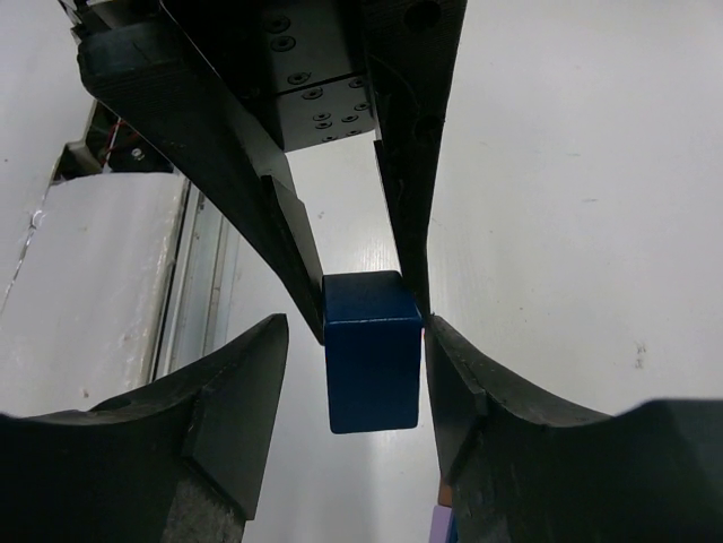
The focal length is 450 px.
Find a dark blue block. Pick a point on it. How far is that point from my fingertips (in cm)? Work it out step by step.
Where the fingertips would meet: at (354, 325), depth ≈ 14.9 cm
Dark blue block: at (373, 319), depth ≈ 13.2 cm
Ahead = object depth − fingertip depth = 13.2 − 14.9 = -1.7 cm
Right of the fingertips ≈ 0.6 cm
Down from the fingertips ≈ -0.4 cm
Distance = √(ahead² + right² + down²) = √((-1.7)² + 0.6² + (-0.4)²) = 1.8 cm
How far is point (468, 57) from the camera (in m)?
0.585
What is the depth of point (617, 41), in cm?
60.8
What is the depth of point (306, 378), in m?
0.392
